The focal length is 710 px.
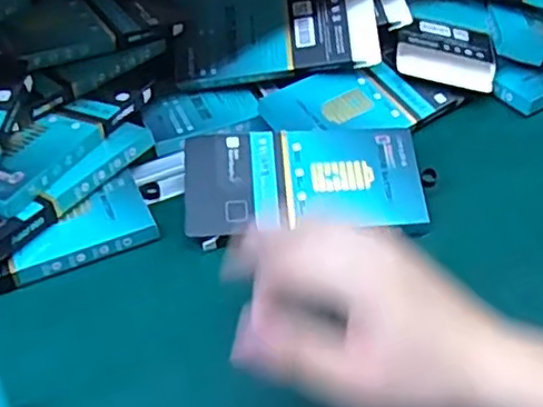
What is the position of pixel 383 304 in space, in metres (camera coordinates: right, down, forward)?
(0.050, 0.045, 0.316)

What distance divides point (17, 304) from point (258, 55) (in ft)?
0.813

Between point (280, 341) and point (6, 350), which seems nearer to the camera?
point (280, 341)

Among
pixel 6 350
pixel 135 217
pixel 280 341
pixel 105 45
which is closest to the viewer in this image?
pixel 280 341

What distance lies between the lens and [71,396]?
1.202 ft

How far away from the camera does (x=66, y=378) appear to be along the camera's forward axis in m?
0.374

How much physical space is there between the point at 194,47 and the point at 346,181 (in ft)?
0.567

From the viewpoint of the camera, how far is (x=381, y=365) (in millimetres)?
312

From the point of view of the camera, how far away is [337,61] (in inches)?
20.56

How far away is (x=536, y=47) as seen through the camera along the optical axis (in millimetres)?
555

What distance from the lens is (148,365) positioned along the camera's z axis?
38.6 cm

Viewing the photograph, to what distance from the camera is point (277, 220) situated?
0.444 meters

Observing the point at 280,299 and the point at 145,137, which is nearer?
the point at 280,299

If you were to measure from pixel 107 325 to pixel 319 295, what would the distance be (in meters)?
0.139

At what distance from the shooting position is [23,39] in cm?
49.2

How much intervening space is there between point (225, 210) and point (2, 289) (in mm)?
139

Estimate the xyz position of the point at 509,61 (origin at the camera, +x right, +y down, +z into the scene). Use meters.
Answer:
(0.186, -0.111, 0.546)

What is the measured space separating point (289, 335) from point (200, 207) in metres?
0.144

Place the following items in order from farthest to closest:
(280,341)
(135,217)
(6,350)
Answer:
1. (135,217)
2. (6,350)
3. (280,341)

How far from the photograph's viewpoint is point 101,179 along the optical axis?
466 mm

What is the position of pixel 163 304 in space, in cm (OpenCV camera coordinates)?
(-6.3, 5.9, 41.6)

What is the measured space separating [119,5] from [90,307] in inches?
9.67

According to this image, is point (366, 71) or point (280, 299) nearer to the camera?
point (280, 299)
